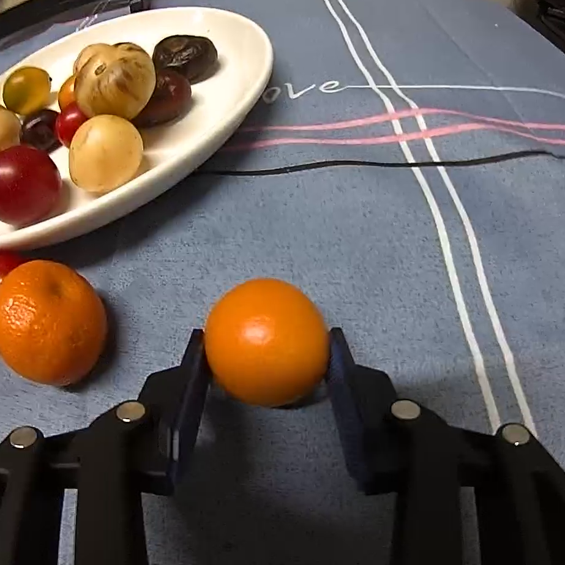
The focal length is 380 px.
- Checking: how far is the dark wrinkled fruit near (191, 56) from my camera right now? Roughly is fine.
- 220 mm
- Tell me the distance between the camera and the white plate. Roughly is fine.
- 147 mm
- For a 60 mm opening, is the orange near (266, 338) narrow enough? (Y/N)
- Y
